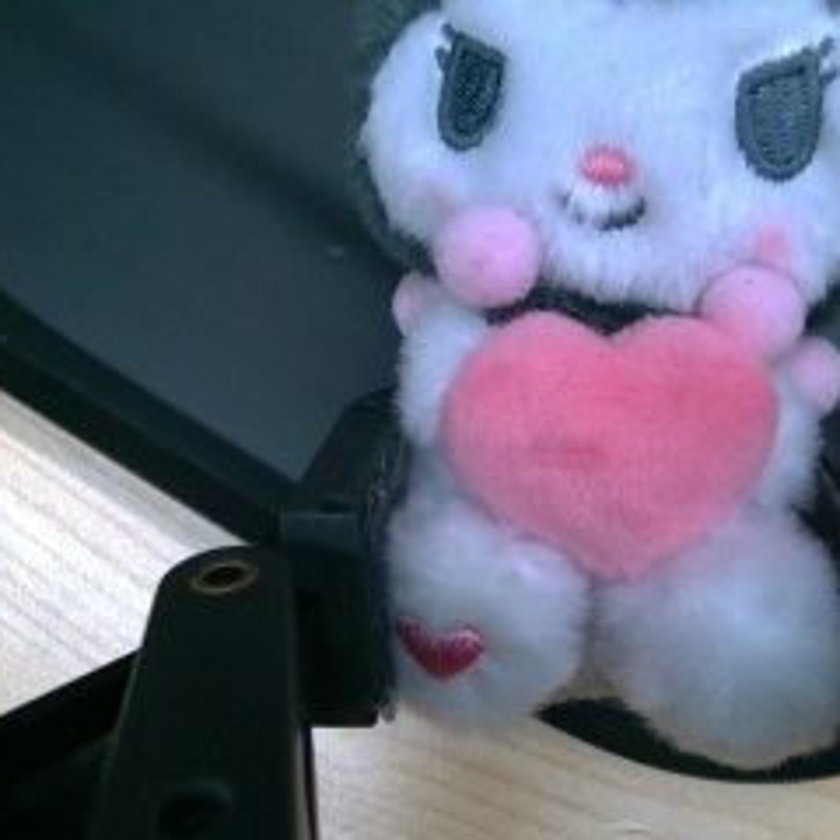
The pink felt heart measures 26 millimetres across.
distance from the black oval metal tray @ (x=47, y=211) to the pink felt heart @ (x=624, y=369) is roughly 160 millimetres
